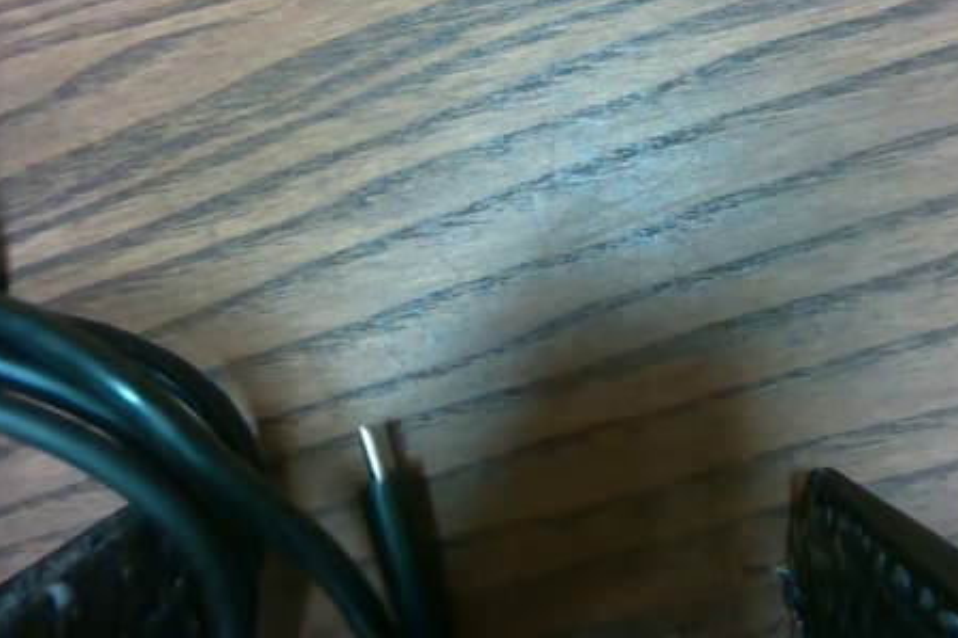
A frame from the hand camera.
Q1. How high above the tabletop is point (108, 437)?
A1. Around 3.0 cm

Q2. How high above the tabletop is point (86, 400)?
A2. Around 3.0 cm

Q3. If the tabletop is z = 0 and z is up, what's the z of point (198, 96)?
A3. Around 0.0 cm

